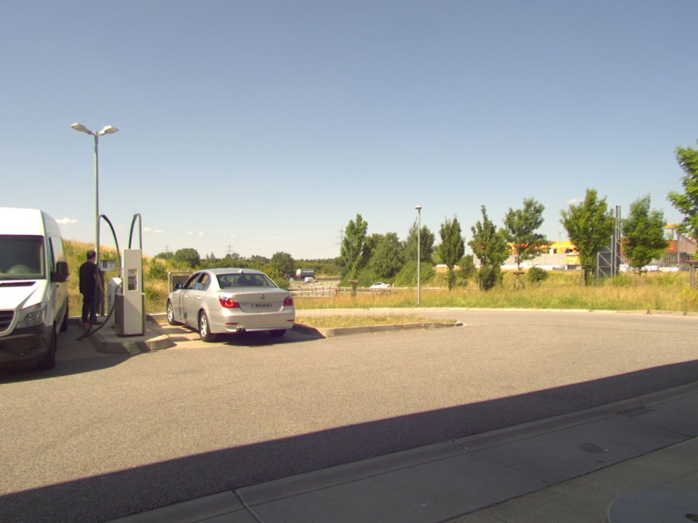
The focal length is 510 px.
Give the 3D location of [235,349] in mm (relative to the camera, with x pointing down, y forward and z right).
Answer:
(1571, 9267, -2087)

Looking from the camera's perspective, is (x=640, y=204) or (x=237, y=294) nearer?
(x=237, y=294)

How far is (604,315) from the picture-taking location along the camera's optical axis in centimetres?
1673

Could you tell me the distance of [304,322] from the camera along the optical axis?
12546 mm

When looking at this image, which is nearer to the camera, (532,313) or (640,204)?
(532,313)

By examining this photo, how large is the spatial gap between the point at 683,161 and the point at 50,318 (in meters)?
22.9

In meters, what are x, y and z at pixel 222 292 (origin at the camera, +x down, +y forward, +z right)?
(0.58, 9.70, -2.46)

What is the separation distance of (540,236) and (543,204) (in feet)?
6.78

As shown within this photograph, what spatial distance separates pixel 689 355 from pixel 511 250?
82.6ft

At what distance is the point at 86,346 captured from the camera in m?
9.22

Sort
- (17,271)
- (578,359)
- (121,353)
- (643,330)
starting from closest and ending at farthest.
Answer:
(17,271) → (578,359) → (121,353) → (643,330)

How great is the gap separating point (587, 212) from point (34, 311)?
2655cm

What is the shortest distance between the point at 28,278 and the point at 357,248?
25238 mm

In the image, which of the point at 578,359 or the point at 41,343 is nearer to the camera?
the point at 41,343

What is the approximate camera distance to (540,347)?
948cm

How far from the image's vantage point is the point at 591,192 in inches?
1088

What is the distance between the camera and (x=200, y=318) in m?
10.5

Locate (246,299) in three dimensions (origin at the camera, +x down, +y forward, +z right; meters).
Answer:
(0.72, 9.73, -1.99)

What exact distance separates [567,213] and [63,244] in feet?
78.9

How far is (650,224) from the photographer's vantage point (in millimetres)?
30513

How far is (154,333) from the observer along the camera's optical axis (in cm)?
982

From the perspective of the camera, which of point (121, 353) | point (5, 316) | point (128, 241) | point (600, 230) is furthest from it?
point (600, 230)

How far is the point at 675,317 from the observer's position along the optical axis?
631 inches
